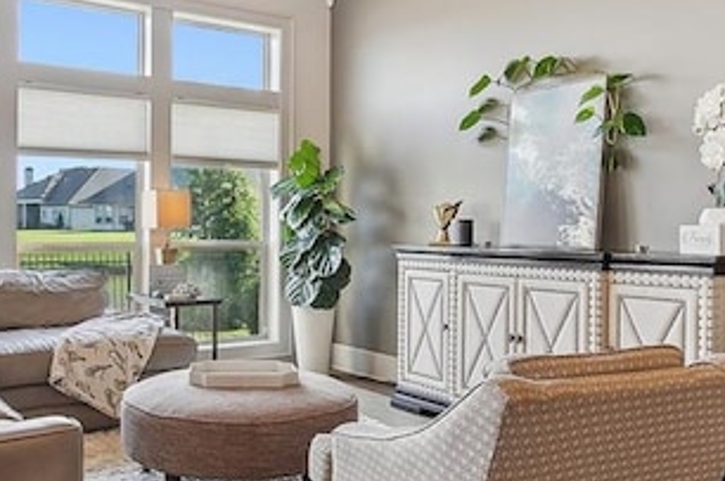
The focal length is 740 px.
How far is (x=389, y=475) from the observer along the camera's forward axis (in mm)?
1879

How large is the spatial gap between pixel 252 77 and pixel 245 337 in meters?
2.12

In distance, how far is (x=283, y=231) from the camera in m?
5.77

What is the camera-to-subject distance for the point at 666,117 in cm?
399

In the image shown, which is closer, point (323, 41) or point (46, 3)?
point (46, 3)

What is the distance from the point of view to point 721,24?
3795mm

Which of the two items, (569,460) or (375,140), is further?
(375,140)

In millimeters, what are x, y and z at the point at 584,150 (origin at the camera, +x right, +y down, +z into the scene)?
(1200, -502, 4259)

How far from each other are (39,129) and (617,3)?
3682 millimetres

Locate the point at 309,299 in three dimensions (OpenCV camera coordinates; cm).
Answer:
(-42, 43, 542)

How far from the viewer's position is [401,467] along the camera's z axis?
1.83 meters

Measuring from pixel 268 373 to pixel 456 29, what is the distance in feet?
9.94

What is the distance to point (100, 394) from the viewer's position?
375 cm

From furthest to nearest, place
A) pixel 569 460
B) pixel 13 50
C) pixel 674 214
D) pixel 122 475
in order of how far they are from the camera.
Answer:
pixel 13 50, pixel 674 214, pixel 122 475, pixel 569 460

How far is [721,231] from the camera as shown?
11.4ft

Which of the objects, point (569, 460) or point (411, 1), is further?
point (411, 1)

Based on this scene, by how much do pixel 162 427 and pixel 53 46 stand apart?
3.34m

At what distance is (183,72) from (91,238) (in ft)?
4.76

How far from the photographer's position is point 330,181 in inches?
215

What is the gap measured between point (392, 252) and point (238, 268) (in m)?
1.28

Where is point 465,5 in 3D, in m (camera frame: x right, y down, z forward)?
(0.66, -1.57, 5.04)

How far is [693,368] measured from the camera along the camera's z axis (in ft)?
5.95

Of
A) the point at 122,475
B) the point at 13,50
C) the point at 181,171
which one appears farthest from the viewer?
the point at 181,171
